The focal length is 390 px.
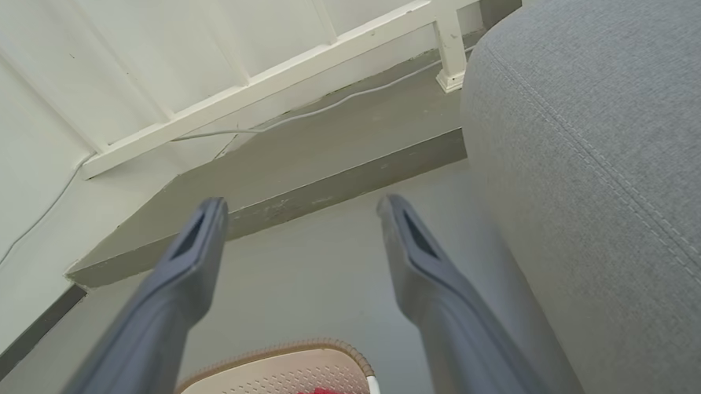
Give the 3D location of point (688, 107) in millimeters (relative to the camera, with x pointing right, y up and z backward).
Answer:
(192, 51, -241)

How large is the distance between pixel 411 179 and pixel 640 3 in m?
0.48

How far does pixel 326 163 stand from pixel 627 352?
59.2 cm

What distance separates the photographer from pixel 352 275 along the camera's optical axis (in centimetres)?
66.0

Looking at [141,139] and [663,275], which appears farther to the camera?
[141,139]

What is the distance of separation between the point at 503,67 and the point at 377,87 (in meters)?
0.56

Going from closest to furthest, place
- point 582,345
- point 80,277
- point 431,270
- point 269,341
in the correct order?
point 431,270 → point 582,345 → point 269,341 → point 80,277

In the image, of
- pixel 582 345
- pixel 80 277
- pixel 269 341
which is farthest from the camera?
pixel 80 277

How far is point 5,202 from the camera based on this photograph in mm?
711

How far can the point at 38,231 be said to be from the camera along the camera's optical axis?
0.77 metres

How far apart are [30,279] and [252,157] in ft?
1.93

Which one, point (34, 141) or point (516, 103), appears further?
point (34, 141)

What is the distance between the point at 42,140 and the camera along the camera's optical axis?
736 mm

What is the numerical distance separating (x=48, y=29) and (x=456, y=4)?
81.7 cm

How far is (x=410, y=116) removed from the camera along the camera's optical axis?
78.6 centimetres

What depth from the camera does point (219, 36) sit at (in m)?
0.68

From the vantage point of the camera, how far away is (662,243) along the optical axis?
22.2 centimetres

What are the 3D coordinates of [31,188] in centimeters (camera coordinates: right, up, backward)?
(-69.9, 1.5, -74.3)

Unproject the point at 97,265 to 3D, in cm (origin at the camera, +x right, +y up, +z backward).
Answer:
(-59.7, -16.7, -84.1)

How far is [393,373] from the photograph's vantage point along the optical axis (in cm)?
52.8

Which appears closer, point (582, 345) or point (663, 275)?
point (663, 275)

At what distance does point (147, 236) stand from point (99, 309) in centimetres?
21.2

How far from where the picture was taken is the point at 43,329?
833mm
